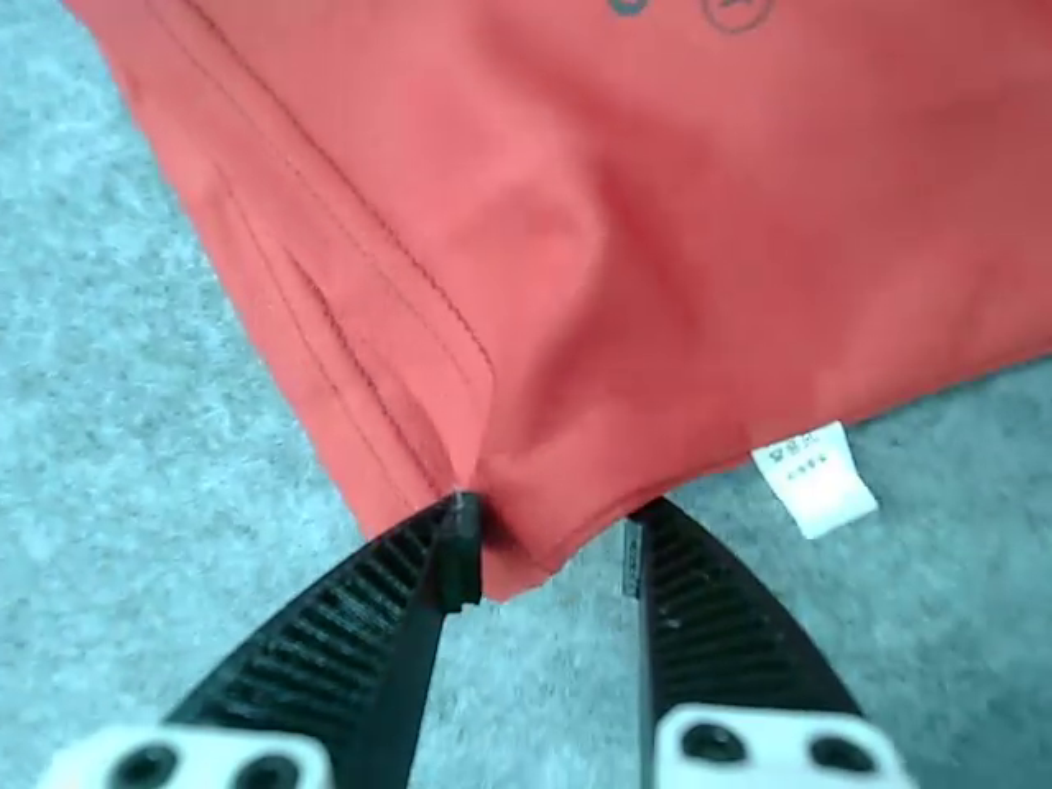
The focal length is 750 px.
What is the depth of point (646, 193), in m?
0.131
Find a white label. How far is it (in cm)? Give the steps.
Position in the image: (814, 475)
Endpoints: (778, 498), (854, 462)
Size in pixels = √((854 - 778)² + (498 - 462)²) = 84 px
Actual size ≈ 1.5 cm
Distance from the camera = focal length × actual size / size in pixels = 750 × 1.5 / 84 = 13.4 cm
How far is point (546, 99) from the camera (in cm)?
13.0
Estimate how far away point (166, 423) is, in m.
0.165
